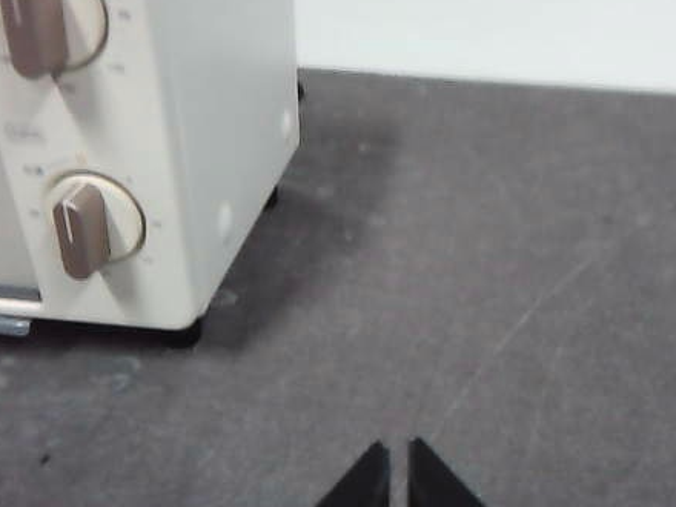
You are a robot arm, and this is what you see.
the spot at pixel 500,103 minus the knobs at 53,14 depth (millimeters):
403
the spot at pixel 490,159 minus the spot at pixel 178,13 depth (millimeters):
270
the spot at pixel 616,31 minus the spot at pixel 254,106 depth (millimeters):
295
the spot at pixel 394,328 depth value (millimeters):
339
point-to-point distance the spot at pixel 616,31–the knobs at 53,14 (millimeters):
558
the spot at pixel 547,300 camera range (millimeters):
358
Euclidean the spot at pixel 394,328–the spot at pixel 547,300 (millimeters):
86
